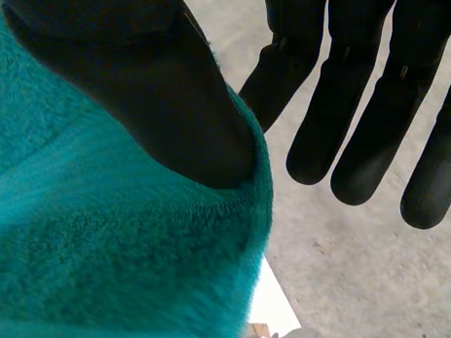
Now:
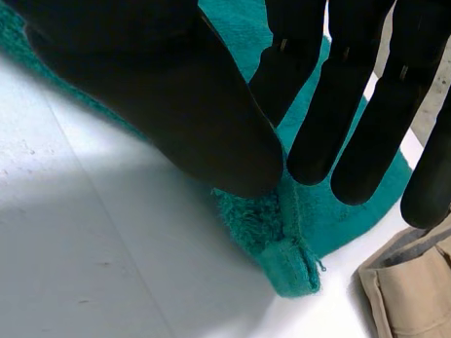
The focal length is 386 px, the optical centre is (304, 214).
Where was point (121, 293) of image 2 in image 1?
out of view
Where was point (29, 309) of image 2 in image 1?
out of view
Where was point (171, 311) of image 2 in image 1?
out of view
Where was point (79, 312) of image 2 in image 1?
out of view
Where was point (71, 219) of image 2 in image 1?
out of view
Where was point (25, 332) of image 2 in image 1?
out of view
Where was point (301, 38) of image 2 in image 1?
on the gripper
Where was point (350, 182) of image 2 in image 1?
moved
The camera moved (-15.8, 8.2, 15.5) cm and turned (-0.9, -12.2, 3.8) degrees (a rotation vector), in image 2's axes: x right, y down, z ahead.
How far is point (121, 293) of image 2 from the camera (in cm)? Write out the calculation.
In image 1: out of view, so can't triangulate
Depth by eye ~ 13.3 cm
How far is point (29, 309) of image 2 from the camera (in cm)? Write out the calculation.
In image 1: out of view, so can't triangulate
Depth by eye ~ 11.2 cm
